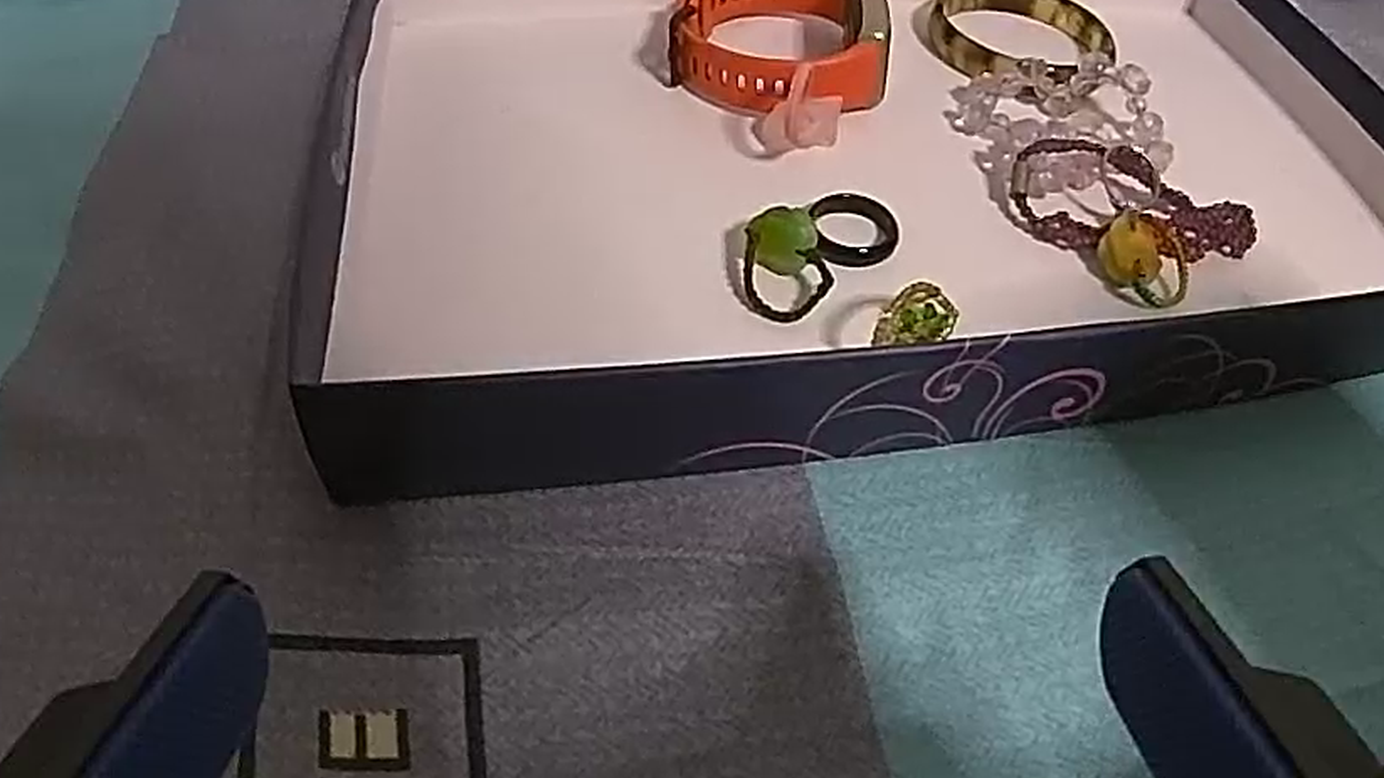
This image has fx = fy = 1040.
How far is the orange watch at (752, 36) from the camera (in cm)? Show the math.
Real size ≈ 5.9 cm
Endpoints: (668, 36), (888, 36)
Size in pixels = 888 - 668 = 220 px
Depth = focal length * real size / size in pixels = 1040 * 5.9 / 220 = 27.9 cm
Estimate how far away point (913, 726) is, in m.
0.154
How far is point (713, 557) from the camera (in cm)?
17.7
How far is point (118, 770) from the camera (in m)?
0.071
